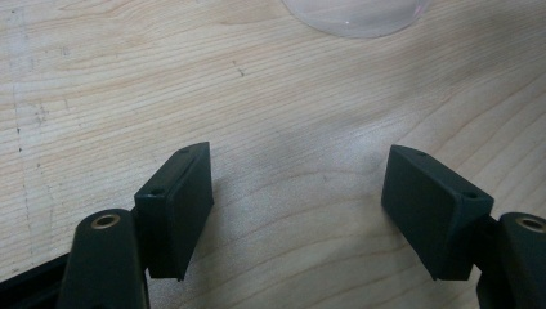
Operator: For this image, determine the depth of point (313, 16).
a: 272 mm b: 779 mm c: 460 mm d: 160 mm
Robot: d: 160 mm
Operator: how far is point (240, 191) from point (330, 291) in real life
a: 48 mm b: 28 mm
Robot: a: 48 mm
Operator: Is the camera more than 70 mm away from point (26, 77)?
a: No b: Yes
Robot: b: Yes
